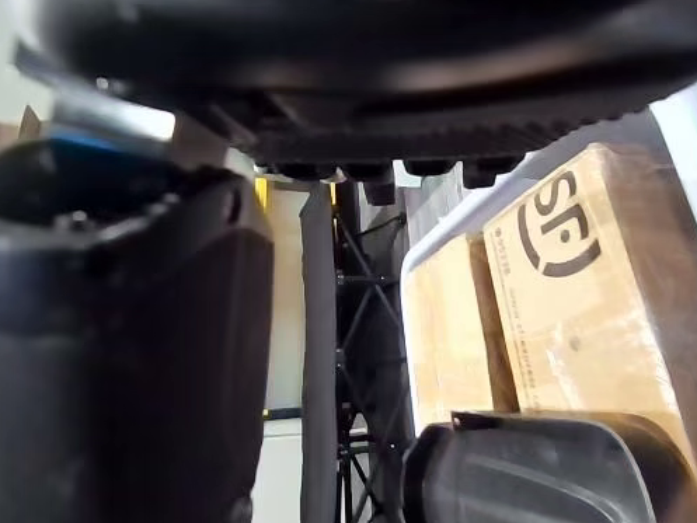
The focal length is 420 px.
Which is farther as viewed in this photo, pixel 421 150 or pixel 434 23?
pixel 421 150

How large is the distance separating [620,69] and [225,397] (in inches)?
2.89

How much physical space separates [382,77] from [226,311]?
4.1 cm

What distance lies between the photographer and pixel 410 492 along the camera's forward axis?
401 millimetres

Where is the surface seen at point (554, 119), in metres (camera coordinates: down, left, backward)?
(-0.021, -0.030, -0.060)

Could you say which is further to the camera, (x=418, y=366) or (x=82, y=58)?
(x=418, y=366)

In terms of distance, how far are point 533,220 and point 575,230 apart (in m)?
0.043

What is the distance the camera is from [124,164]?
0.191 ft

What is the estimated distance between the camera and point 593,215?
0.845ft

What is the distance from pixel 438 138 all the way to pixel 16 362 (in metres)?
0.062

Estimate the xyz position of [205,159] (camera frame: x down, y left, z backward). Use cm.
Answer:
(-1.5, 2.1, -6.5)

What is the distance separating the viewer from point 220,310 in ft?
0.216

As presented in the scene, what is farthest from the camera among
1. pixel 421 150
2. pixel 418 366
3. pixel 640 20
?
pixel 418 366

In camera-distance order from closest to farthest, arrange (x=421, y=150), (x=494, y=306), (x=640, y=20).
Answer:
(x=640, y=20) → (x=421, y=150) → (x=494, y=306)

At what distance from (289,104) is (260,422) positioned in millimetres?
60

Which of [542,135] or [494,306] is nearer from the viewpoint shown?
[542,135]

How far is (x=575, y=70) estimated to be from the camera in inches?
2.03

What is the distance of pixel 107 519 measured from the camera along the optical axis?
0.175ft

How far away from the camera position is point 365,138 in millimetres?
66

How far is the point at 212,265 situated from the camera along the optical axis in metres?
0.063

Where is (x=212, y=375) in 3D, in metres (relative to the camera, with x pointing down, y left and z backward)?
(0.018, 0.021, -0.066)

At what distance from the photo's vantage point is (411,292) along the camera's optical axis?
1.666ft

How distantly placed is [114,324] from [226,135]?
1.25 inches
